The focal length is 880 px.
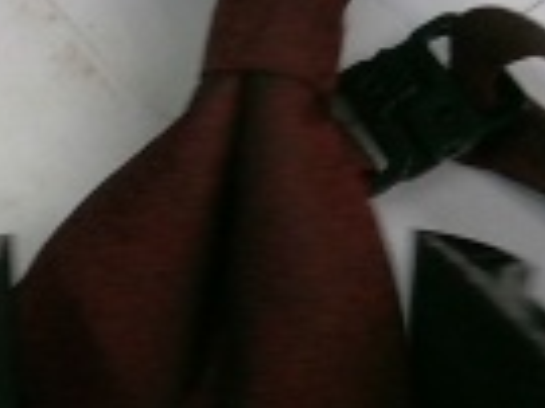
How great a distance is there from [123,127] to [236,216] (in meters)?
0.043

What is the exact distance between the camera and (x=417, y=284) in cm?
9.3

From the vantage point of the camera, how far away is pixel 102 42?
0.418 feet

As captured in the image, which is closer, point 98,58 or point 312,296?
point 312,296

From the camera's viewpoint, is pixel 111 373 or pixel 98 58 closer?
pixel 111 373

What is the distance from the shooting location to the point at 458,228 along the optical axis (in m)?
0.123

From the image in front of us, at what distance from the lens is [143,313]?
85 mm

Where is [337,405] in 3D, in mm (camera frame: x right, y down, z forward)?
(6, 18, 81)

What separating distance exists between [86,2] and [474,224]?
0.063 meters

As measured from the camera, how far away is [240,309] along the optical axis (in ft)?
0.274

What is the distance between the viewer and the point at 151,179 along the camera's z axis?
0.285 ft

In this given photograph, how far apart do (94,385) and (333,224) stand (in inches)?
1.12

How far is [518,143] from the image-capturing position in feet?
0.410

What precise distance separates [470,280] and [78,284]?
37 millimetres

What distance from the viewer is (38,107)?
4.85 inches

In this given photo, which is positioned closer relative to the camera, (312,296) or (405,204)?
(312,296)

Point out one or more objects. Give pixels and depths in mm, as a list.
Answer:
- knot [272, 10]: 92 mm

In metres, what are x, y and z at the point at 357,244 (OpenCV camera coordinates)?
(0.008, 0.004, 0.084)
